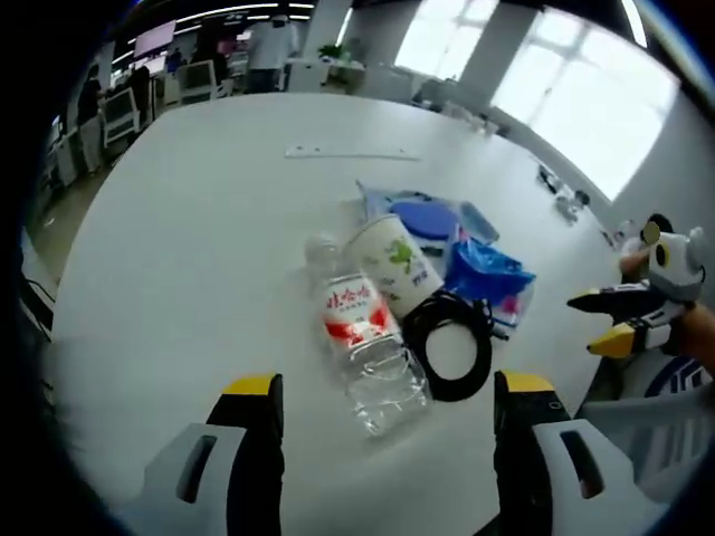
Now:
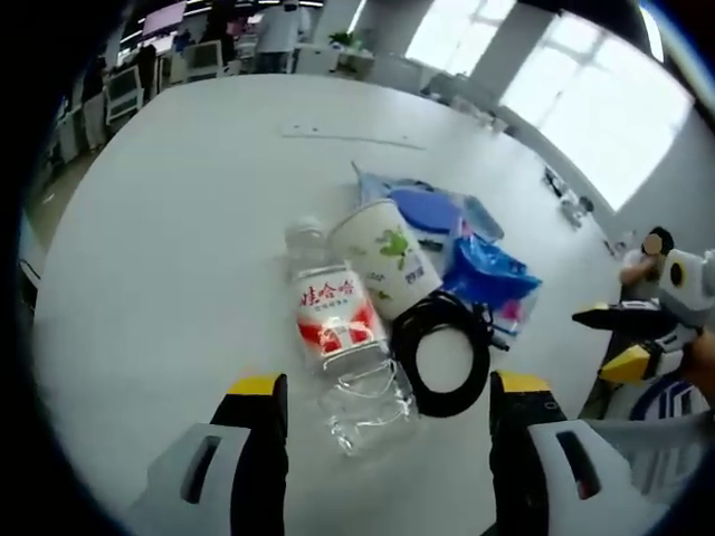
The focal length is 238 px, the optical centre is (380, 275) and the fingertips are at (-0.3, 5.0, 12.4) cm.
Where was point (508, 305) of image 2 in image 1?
[506, 299]
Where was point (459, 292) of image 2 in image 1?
[460, 290]
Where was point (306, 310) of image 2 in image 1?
[332, 312]
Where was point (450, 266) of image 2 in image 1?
[450, 268]
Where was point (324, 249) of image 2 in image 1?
[340, 261]
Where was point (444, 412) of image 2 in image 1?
[453, 397]
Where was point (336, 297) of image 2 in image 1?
[356, 300]
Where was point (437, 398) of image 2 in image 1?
[447, 384]
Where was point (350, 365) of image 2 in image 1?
[372, 354]
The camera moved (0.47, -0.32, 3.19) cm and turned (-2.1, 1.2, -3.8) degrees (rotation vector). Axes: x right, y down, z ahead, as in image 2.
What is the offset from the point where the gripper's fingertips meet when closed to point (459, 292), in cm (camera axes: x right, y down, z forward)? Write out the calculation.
Same point in image 1: (460, 290)
Lens distortion: small
Corrected for the turn = (460, 290) rotated by (2.1, -1.2, 3.8) degrees = (453, 286)
Shift in x = 453 - 459 = -6 px, too small to triangulate
Estimated depth ≈ 24.0 cm
Right of the camera ≈ 8.3 cm
Down from the camera ≈ 1.7 cm
Offset = (right, down, depth) - fingertips = (8.3, 1.7, 24.0) - (-0.3, 5.0, 12.4) = (8.6, -3.3, 11.6) cm
Would closing now pinch that exact spot? no
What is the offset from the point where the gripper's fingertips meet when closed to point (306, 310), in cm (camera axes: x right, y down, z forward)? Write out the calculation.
Same point in image 1: (332, 312)
Lens distortion: too large to triangulate
Estimated depth ≈ 13.1 cm
Right of the camera ≈ -4.3 cm
Down from the camera ≈ 2.0 cm
Offset = (right, down, depth) - fingertips = (-4.3, 2.0, 13.1) - (-0.3, 5.0, 12.4) = (-4.0, -3.0, 0.7) cm
Would closing now pinch that exact spot? no
